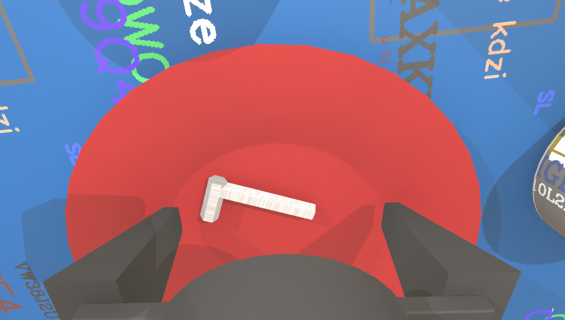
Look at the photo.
Measured point to point, the plate near (276,145) and pixel (501,244) are 5.7 in apart.
A string stretched from the hex key near (251,197) to pixel (518,171) would measure 5.3 in.
The real-world distance between pixel (68,158) and pixel (496,125) is approximately 8.0 in.
Measured from the camera, the plate near (276,145) is 5.7 in away.
